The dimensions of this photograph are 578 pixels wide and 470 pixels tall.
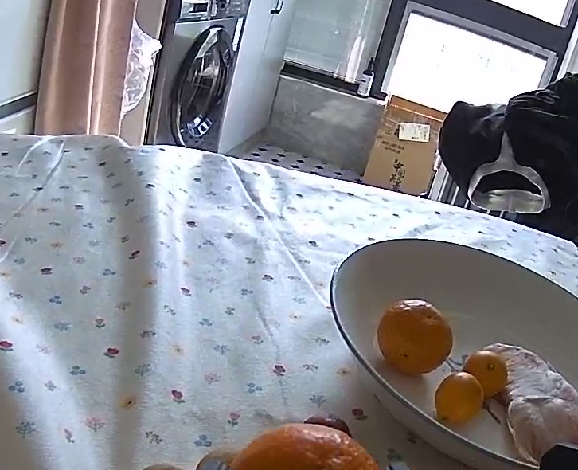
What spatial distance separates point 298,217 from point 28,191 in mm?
210

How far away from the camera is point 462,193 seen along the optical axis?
1.282m

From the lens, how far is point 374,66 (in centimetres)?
280.3

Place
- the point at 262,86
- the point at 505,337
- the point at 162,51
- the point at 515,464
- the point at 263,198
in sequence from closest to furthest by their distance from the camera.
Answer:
the point at 515,464
the point at 505,337
the point at 263,198
the point at 162,51
the point at 262,86

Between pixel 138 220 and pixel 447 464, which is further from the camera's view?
pixel 138 220

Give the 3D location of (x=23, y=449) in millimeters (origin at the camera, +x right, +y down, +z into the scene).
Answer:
(-103, 79, 200)

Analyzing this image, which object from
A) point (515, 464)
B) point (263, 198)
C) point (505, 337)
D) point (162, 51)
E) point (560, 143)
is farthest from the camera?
point (162, 51)

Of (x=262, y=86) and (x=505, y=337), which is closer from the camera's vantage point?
(x=505, y=337)

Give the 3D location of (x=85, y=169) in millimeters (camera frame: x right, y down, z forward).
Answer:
(-166, -58, 467)

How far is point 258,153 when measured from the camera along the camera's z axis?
2762 mm

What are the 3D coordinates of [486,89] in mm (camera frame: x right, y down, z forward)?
(941, -732, 2721)

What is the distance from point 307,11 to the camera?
279.6 centimetres

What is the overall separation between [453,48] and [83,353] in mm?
2776

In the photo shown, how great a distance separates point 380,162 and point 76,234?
2.258 metres

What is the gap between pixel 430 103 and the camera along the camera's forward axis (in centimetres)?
281.0

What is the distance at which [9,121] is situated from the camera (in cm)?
108.0

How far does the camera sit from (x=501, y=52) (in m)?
2.638

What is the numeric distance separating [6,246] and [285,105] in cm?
266.1

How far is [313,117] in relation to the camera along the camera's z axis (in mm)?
2918

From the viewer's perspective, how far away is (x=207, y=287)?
0.348 metres

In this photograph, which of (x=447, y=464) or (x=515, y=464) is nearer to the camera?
(x=515, y=464)

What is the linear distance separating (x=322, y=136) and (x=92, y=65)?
6.080 feet

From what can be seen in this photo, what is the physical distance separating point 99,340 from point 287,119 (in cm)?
273.3
